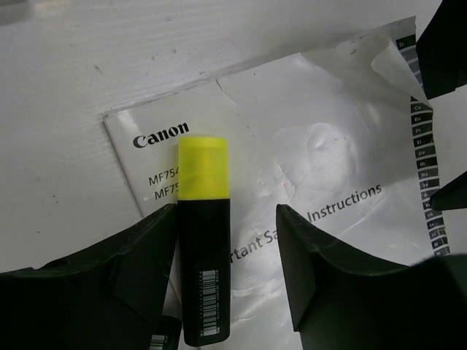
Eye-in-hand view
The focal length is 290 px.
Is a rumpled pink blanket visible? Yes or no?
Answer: No.
